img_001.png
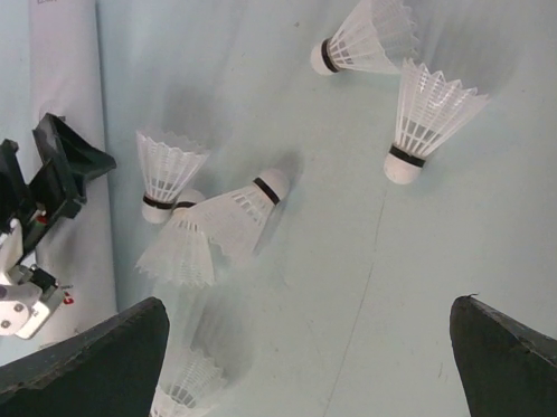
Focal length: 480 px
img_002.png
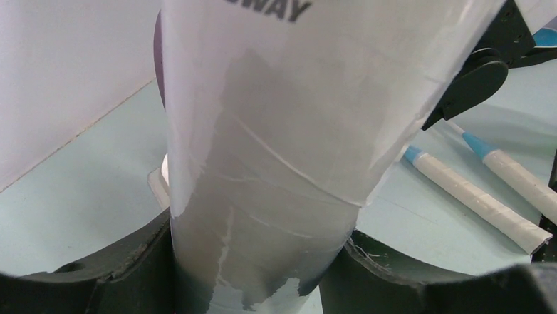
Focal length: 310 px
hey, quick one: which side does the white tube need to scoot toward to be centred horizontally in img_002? left
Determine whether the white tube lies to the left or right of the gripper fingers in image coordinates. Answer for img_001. left
